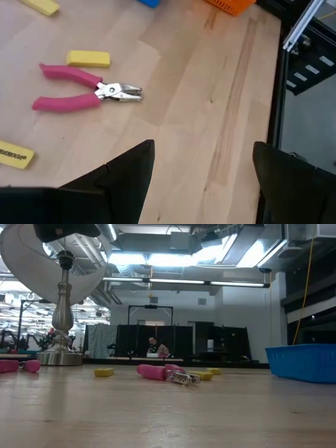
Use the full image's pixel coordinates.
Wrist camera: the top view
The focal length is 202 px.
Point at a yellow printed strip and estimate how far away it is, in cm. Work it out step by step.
Position in the image: (7, 152)
Edges: (3, 164), (9, 143)
Size in pixels = √((9 − 3)² + (164 − 143)²) = 22 px
Physical size ≈ 2.3 cm
Distance = focal length × physical size / size in pixels = 202 × 2.3 / 22 = 21.1 cm
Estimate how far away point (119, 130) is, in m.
0.281
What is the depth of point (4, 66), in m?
0.259
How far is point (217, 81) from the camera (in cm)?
38.3
